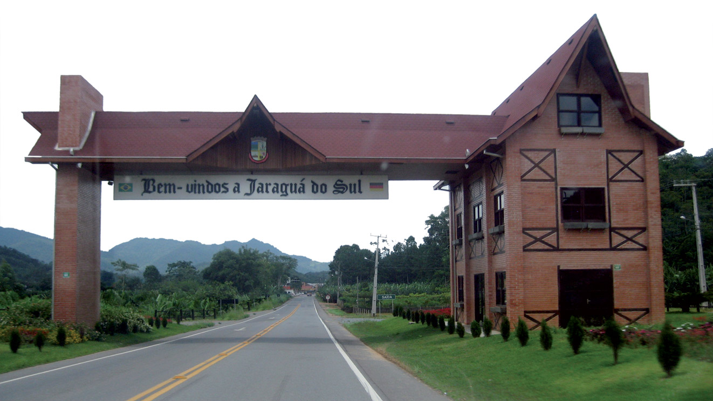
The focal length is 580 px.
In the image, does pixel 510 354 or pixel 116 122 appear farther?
pixel 116 122

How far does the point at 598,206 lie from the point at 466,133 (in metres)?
6.33

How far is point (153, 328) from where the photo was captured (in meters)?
32.1

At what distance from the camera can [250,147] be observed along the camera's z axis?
76.9ft

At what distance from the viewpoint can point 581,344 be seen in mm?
12859

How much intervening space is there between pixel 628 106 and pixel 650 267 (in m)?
5.79

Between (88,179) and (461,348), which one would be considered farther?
(88,179)

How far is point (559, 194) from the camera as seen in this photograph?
21.0m

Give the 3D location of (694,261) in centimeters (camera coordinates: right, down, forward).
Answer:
(3013, 541, 5184)

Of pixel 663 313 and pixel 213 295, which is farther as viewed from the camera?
pixel 213 295

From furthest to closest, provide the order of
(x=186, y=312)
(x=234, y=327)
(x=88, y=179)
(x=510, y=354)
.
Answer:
(x=186, y=312)
(x=234, y=327)
(x=88, y=179)
(x=510, y=354)

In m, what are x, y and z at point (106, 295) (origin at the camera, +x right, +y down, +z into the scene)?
(-16.39, 6.24, 38.12)

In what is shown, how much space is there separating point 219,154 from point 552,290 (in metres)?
13.6

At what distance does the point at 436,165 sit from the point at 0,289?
43.6 meters

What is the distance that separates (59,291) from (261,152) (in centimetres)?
930

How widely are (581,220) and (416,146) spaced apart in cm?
710

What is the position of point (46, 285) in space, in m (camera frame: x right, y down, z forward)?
(-36.04, 9.94, 67.62)

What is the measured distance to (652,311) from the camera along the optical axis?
20.5 meters

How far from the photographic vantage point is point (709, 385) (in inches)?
324

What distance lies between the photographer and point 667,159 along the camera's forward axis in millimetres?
69750

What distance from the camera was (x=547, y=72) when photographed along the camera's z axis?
22500 mm

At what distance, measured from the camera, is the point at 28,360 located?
16266 millimetres

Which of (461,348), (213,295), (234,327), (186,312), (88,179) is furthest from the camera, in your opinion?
(213,295)
